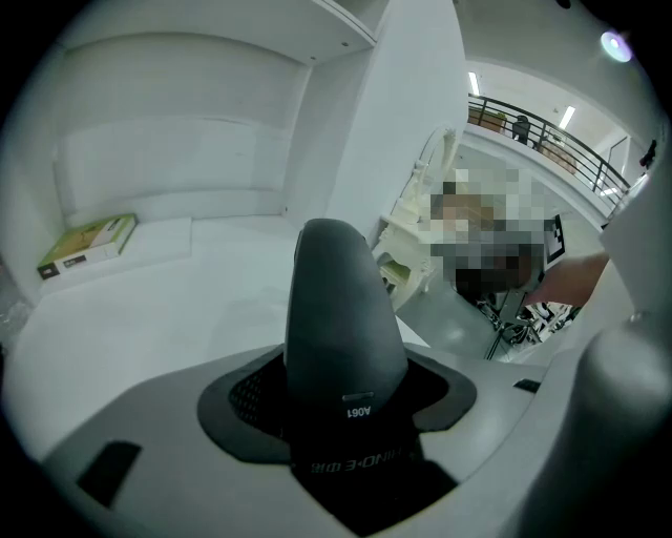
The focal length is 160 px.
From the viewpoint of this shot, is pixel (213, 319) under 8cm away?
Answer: no
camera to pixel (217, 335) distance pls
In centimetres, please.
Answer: 17.0cm from the camera.
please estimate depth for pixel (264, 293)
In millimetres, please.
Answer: Depth: 250mm.
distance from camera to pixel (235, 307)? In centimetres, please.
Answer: Around 21.3cm.
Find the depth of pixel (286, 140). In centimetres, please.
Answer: About 38.1cm.
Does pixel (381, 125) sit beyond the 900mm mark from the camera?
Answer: no
